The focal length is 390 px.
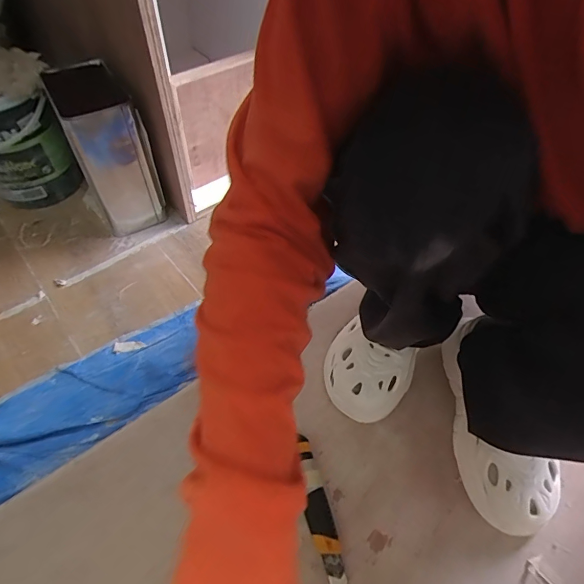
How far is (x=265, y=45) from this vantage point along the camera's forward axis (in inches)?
9.22

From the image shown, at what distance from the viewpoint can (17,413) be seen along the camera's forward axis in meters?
0.54

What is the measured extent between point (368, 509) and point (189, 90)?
669mm

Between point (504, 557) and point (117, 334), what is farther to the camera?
point (117, 334)

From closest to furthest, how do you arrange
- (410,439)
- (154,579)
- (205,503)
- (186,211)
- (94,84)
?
(205,503)
(154,579)
(410,439)
(94,84)
(186,211)

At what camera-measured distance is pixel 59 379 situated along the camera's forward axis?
0.57 m

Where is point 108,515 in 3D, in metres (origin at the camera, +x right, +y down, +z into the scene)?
(-0.211, 0.257, 0.449)

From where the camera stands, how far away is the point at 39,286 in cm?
66.9

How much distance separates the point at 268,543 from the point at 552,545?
43.9 centimetres

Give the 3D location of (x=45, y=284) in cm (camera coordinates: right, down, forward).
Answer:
(-42.0, -1.3, 66.9)

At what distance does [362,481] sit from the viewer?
47.3cm

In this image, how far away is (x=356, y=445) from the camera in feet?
1.63

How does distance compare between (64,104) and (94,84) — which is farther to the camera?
(94,84)

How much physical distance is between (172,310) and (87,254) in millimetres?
200

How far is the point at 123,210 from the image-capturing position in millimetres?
717

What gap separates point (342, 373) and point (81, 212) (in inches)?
23.79

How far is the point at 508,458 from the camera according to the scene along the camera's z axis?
442 millimetres

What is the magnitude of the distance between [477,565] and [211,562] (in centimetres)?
40.0

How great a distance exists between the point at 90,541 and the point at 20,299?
418 millimetres

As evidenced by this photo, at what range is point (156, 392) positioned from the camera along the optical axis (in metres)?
0.55

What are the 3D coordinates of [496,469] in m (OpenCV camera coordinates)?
(0.230, 0.200, 0.441)

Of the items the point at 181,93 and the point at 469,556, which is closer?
the point at 469,556

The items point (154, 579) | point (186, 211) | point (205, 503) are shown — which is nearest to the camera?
point (205, 503)
